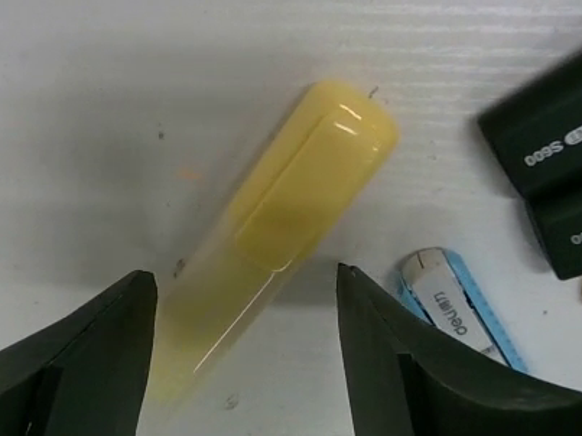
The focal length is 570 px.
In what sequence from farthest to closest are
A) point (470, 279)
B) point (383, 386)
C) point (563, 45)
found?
1. point (470, 279)
2. point (563, 45)
3. point (383, 386)

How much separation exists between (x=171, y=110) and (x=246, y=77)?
21mm

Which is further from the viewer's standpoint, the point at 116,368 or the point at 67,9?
the point at 67,9

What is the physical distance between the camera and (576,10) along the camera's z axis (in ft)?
0.41

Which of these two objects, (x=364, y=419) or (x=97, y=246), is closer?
(x=364, y=419)

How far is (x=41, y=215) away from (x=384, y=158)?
0.09m

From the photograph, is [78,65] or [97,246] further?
[97,246]

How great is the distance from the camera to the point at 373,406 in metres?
0.10

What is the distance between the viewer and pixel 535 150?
12.8 cm

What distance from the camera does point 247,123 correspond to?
0.14 meters

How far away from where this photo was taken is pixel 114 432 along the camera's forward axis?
105mm

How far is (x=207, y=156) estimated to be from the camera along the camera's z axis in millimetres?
144

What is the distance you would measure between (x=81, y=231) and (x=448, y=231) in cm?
9.8

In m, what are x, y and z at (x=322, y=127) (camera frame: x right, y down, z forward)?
(0.007, -0.021, 0.134)

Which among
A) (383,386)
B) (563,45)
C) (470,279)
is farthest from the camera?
(470,279)

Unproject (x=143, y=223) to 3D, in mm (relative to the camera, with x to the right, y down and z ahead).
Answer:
(-40, 1, 152)

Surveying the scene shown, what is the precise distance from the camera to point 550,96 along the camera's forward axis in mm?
125

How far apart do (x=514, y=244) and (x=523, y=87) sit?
41 mm

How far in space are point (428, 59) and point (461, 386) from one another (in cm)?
8.2

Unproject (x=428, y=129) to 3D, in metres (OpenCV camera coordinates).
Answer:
(0.033, -0.021, 0.139)

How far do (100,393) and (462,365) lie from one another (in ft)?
0.20

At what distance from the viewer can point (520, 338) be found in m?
0.16

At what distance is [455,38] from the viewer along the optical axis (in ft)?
0.43
